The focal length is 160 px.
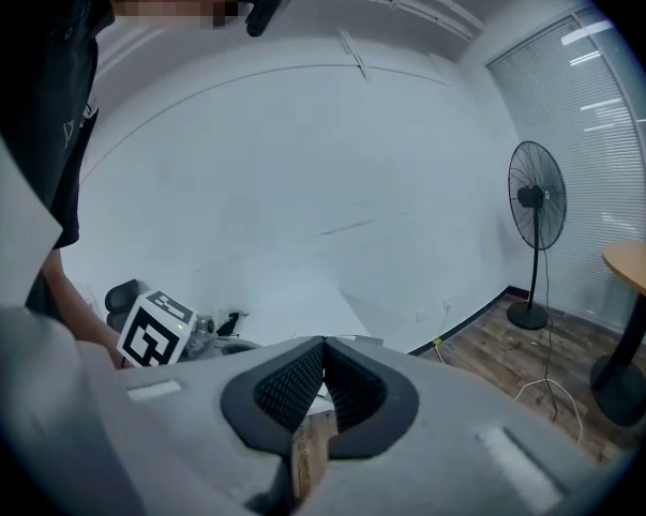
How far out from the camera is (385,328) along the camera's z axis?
950 mm

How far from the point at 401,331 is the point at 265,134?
1.448 m

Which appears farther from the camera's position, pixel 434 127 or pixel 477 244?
pixel 477 244

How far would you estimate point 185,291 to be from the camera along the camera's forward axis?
0.764 metres

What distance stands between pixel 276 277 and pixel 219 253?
333mm

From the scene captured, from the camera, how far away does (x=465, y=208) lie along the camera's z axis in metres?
0.925

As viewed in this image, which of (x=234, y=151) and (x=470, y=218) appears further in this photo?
(x=470, y=218)

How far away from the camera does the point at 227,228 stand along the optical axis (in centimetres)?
75.5

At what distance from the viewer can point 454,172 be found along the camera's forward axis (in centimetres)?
87.8

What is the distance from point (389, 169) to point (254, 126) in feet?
2.580

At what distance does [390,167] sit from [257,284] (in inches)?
38.65

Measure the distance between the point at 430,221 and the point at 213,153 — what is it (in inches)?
51.97

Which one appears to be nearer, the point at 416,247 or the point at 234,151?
the point at 234,151

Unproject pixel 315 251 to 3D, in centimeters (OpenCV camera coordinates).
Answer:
(-3.9, -3.6, 82.8)

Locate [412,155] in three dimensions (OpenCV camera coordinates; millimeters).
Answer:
(553, -635, 825)

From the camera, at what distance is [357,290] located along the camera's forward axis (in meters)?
0.887

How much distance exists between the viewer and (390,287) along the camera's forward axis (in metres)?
0.914

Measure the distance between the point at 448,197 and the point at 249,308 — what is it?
1430mm

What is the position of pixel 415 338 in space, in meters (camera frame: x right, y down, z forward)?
(0.665, 0.587, 1.005)

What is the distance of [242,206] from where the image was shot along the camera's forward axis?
2.464 ft

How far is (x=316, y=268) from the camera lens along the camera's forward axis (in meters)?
0.840

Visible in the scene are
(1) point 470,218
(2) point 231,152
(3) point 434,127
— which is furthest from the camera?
(1) point 470,218

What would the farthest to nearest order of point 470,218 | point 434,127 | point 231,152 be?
1. point 470,218
2. point 434,127
3. point 231,152
